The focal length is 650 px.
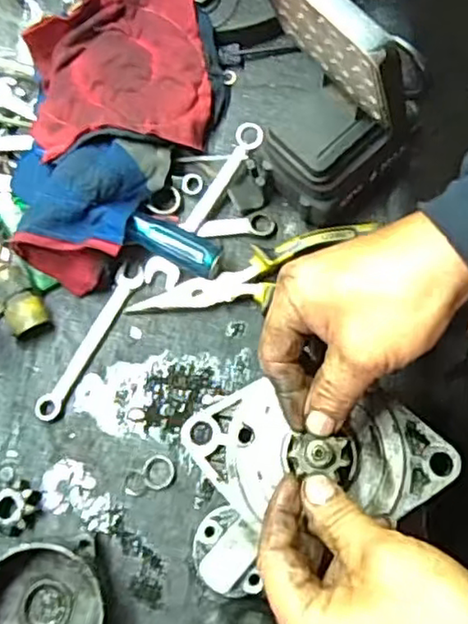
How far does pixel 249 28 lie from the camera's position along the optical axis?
526mm

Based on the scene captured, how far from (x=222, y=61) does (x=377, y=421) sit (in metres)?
0.33

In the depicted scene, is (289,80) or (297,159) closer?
(297,159)

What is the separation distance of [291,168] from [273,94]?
12.9cm

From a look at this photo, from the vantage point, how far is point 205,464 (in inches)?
16.35

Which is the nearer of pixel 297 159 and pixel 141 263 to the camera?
pixel 297 159

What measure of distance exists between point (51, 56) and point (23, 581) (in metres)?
0.38

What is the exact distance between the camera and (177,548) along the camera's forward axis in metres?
0.47

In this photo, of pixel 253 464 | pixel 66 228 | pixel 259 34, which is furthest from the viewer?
pixel 259 34

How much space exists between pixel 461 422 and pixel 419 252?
1.648 ft

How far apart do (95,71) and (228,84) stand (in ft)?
0.38

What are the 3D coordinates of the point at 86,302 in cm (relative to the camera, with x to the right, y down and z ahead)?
(-11.2, -0.9, 50.7)

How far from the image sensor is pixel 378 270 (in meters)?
0.33

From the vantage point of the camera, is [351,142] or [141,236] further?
[141,236]

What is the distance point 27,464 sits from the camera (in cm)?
47.9

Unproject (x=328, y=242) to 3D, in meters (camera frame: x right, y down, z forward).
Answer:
(0.070, -0.053, 0.479)

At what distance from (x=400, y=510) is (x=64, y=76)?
15.84 inches

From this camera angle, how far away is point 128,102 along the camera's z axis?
1.619 ft

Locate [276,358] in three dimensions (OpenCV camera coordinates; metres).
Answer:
(0.023, 0.024, 0.361)

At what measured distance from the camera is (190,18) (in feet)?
1.71

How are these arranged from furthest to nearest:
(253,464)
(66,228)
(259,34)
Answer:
(259,34) → (66,228) → (253,464)

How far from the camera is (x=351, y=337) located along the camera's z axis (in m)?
0.33

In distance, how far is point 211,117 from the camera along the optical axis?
52.6 cm
